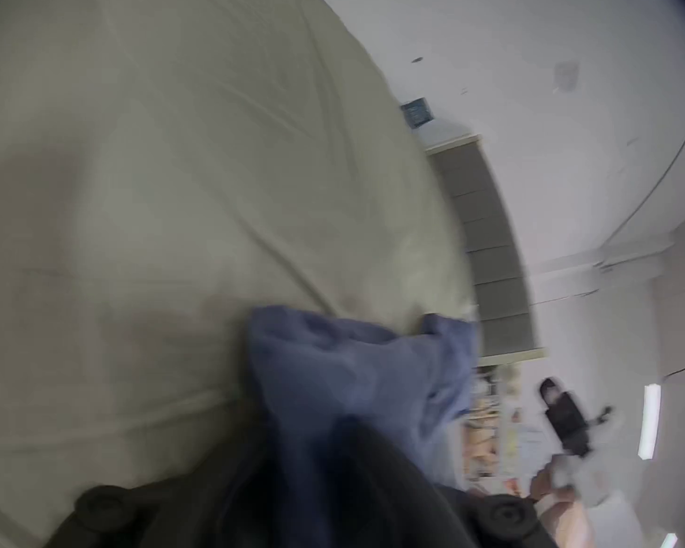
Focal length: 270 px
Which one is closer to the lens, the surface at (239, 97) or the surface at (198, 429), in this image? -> surface at (198, 429)
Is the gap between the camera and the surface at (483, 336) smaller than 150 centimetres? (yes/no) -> yes
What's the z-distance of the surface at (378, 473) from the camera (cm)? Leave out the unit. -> 6.0
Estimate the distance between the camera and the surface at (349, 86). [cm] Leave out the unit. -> 36.9
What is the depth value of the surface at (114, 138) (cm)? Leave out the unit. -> 7.0
